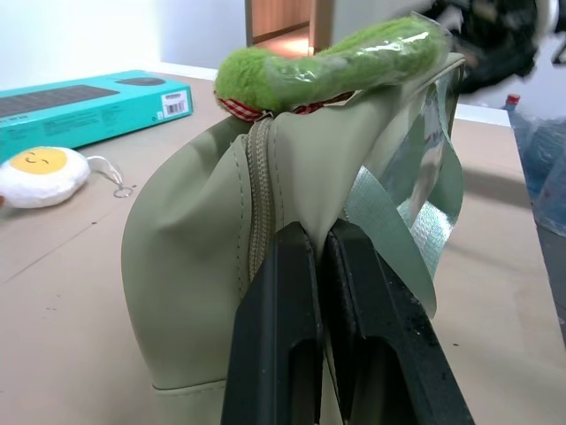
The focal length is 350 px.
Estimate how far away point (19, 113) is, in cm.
39.9
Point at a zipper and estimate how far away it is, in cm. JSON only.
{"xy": [262, 232], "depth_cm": 10.7}
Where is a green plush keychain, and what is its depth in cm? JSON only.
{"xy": [387, 53], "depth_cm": 10.4}
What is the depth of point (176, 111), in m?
0.519
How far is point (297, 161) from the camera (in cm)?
9.8
